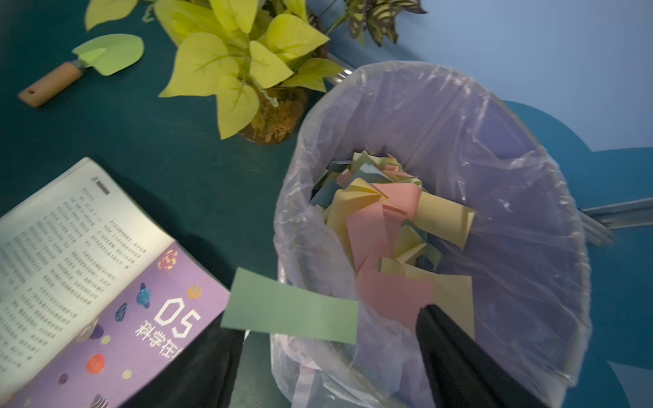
**Distance from the bin at (512, 149) to the book at (81, 254)?**
540 millimeters

**Report the point-to-point distance between the trowel at (88, 60) and the dark green mat at (198, 169).**
253 millimeters

**Please report the distance between the lens and the dark green mat at (198, 169).**
393 millimeters

**Is it the case that the bin at (512, 149) is closer to the camera than the surface at (511, 83)? (yes/no)**
Yes

**Which sits closer to the camera, the plant at (226, 64) or the surface at (575, 103), in this frame?**
The plant at (226, 64)

**How far do you reckon the plant at (226, 64) is from the surface at (135, 180)?**
289 millimeters

